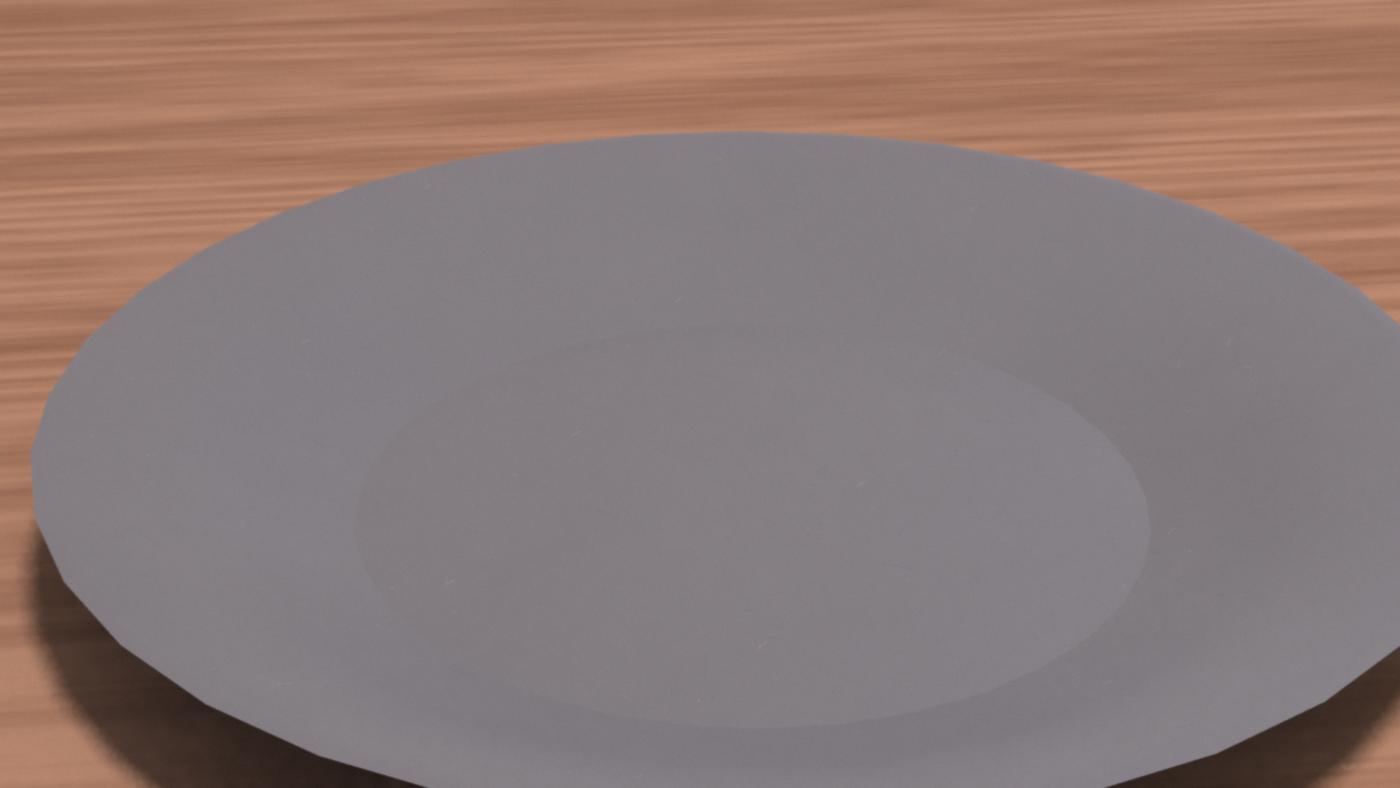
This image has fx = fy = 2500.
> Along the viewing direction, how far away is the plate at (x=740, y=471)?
Around 41.1 centimeters
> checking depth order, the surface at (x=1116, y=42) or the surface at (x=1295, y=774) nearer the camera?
The surface at (x=1295, y=774)
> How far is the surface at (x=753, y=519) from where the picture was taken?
Around 39.7 centimeters
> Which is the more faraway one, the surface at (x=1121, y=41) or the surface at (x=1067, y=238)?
The surface at (x=1121, y=41)
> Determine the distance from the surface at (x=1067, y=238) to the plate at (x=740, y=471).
Around 9.0 centimeters
